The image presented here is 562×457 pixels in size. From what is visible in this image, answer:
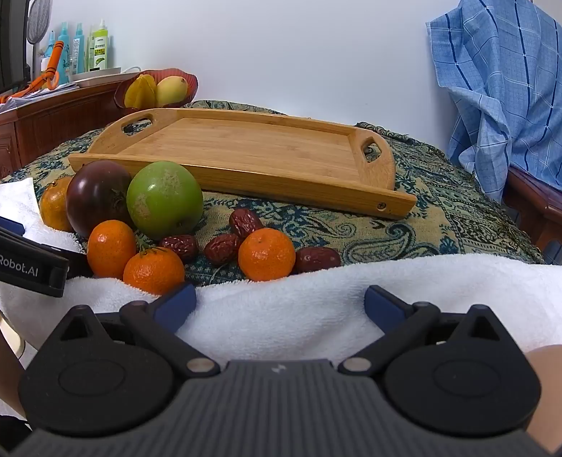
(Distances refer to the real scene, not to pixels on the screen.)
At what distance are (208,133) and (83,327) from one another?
0.343 metres

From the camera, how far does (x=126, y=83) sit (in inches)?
21.29

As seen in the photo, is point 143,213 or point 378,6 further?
point 378,6

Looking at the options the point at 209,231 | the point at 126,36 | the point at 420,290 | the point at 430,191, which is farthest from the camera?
the point at 126,36

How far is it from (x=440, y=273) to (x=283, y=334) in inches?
4.61

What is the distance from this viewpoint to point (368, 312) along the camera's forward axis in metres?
0.139

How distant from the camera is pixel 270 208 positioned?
23.1 cm

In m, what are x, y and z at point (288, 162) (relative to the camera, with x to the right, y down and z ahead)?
(0.009, -0.073, 0.293)

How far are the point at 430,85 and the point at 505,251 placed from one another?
2.088 feet

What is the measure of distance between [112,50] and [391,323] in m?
1.104

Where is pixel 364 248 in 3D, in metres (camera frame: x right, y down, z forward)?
(0.065, 0.016, 0.202)

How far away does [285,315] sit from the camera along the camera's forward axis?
5.08 inches

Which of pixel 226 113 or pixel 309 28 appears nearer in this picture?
pixel 226 113

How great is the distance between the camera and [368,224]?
223 millimetres

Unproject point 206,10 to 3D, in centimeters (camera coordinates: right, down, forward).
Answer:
(-22.7, -65.8, 59.1)

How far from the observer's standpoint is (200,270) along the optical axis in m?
0.174

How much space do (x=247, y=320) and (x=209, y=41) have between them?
32.63 inches

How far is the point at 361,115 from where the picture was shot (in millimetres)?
716

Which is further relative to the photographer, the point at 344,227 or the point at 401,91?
the point at 401,91

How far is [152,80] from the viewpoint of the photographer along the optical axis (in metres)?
0.480

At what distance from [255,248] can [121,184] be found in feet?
0.383

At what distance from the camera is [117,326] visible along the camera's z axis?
0.076 metres

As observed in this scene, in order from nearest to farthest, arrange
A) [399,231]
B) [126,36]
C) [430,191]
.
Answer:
[399,231] → [430,191] → [126,36]
